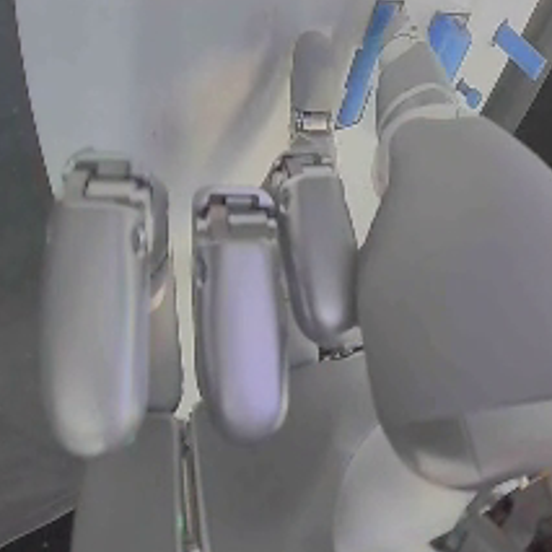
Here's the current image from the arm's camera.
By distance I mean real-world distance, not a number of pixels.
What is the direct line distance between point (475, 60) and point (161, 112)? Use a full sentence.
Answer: The direct distance between point (475, 60) and point (161, 112) works out to 0.235 m.
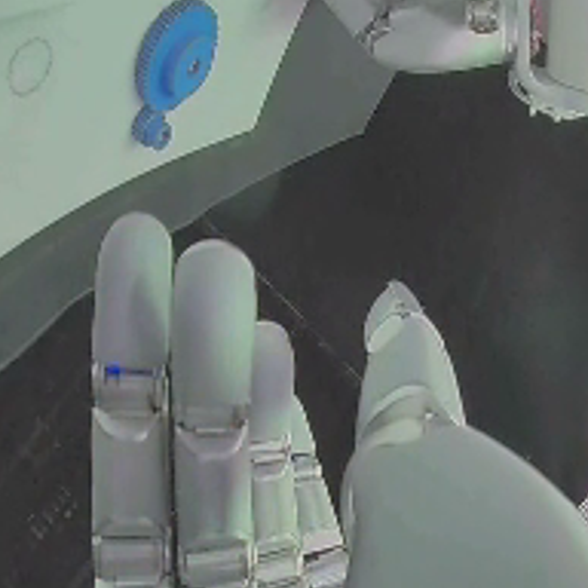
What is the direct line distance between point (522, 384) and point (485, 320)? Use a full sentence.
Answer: The direct distance between point (522, 384) and point (485, 320) works out to 0.186 m.
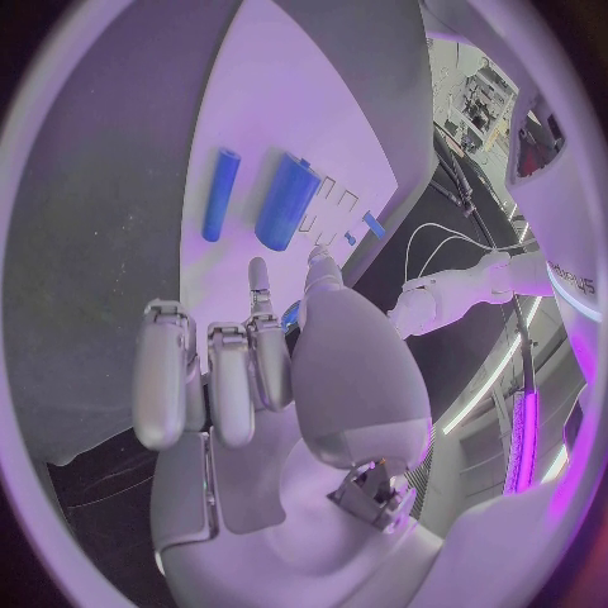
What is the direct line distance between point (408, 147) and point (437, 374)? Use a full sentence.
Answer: The direct distance between point (408, 147) and point (437, 374) works out to 1.118 m.
